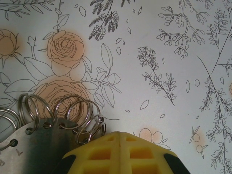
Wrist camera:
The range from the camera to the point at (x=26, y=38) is 9.7 cm.
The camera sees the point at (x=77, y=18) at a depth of 10.9 cm.
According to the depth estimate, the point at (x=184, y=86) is 12.3 cm from the camera.
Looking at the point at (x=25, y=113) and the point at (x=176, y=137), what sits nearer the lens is the point at (x=25, y=113).
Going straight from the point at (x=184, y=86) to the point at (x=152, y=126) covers 4.6 cm.
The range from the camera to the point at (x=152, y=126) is 10.9 cm.
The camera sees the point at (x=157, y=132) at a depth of 10.9 cm.
